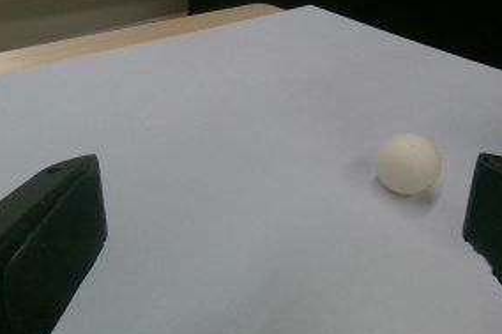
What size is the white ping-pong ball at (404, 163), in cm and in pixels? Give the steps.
Physical span ≈ 3.7 cm
Edge pixels: (377, 163), (441, 163)
Span in pixels = 441 − 377 = 64 px
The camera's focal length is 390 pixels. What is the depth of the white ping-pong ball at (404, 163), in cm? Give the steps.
Depth = focal length × physical span / span in pixels = 390 × 3.7 / 64 = 22.5 cm
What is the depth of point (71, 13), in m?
1.440
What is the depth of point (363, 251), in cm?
21.3
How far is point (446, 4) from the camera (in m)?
0.803
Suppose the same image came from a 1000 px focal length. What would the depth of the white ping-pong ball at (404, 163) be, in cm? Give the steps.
Depth = focal length × physical span / span in pixels = 1000 × 3.7 / 64 = 57.8 cm
